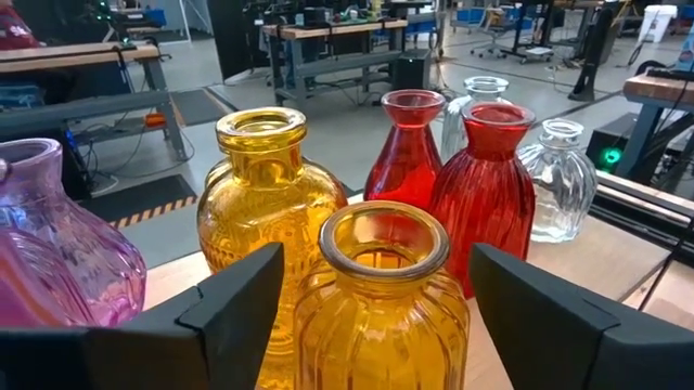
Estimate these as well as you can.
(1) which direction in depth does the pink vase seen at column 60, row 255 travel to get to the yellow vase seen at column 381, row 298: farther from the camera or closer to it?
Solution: Closer.
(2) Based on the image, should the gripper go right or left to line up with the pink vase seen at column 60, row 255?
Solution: Left.
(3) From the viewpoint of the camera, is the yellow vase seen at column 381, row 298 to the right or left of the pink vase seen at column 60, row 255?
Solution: Right.
